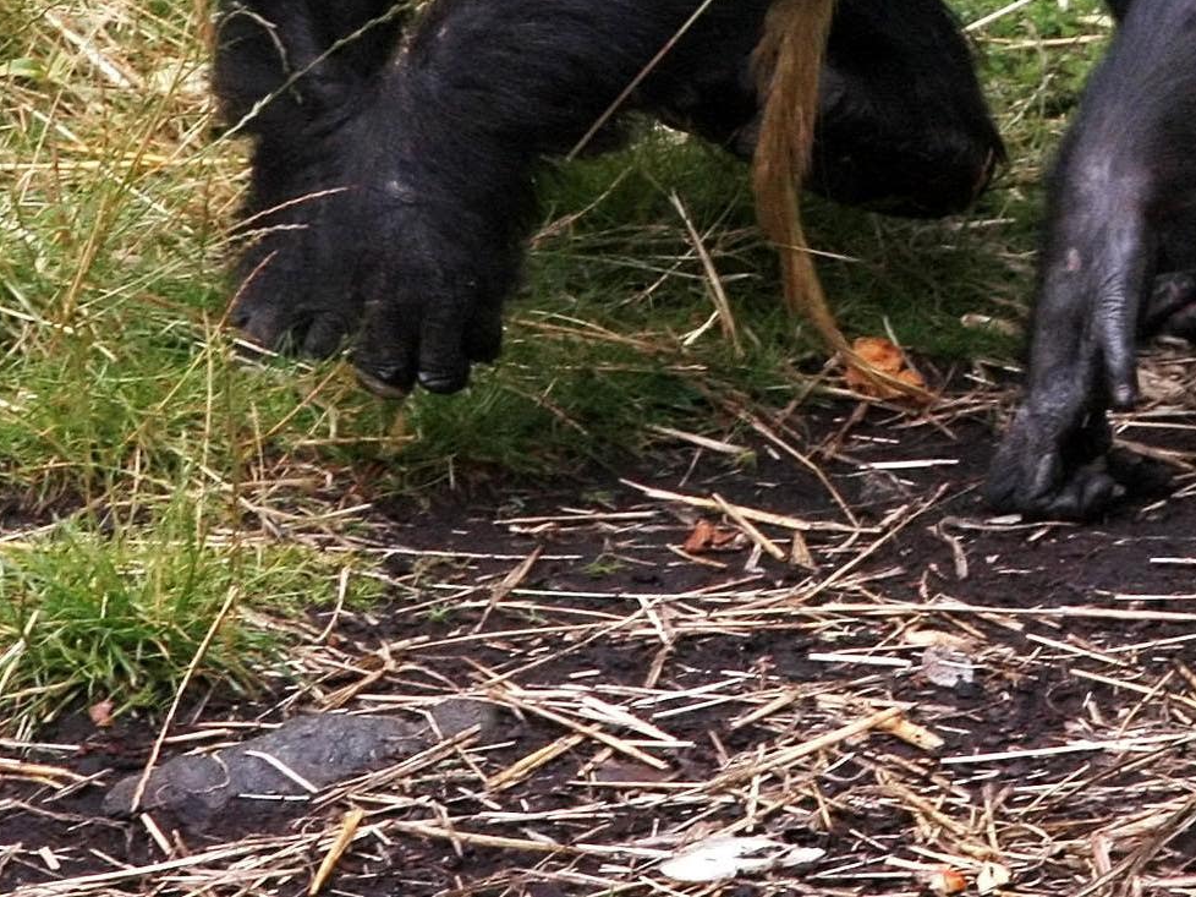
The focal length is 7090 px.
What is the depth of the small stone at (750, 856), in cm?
722.7
